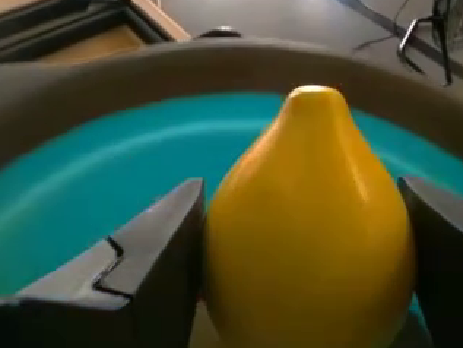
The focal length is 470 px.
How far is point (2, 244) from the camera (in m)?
0.129
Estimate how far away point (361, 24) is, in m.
1.993
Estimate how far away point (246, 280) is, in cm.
8.5
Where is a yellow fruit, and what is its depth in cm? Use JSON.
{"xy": [311, 214], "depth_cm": 8.4}
